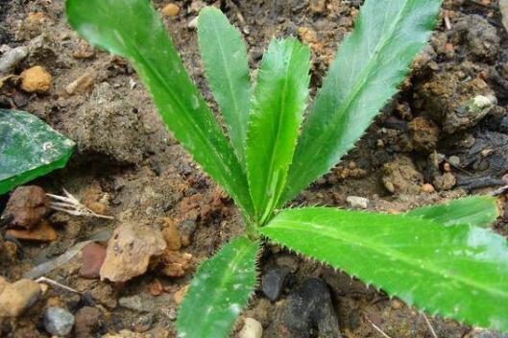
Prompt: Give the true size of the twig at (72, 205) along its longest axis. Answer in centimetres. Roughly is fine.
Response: close to 3 cm

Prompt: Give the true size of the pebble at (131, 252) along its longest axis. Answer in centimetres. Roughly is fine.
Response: close to 3 cm

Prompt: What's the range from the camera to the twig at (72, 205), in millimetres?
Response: I'd say 338 mm.

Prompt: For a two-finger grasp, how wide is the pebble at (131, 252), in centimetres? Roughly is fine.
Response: Around 2 cm, I'd say.

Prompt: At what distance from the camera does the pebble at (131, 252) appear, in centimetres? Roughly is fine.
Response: Roughly 31 cm from the viewpoint.

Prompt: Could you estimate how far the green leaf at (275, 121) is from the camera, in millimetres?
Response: I'd say 327 mm.

